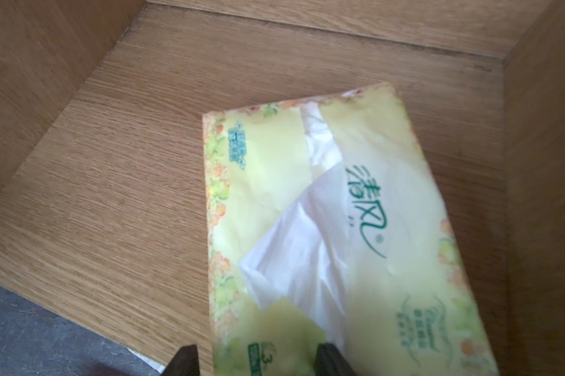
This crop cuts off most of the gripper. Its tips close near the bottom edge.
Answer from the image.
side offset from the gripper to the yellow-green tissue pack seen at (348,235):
right 0.038 m
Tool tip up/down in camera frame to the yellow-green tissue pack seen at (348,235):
up
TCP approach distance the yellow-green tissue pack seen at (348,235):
0.027 m
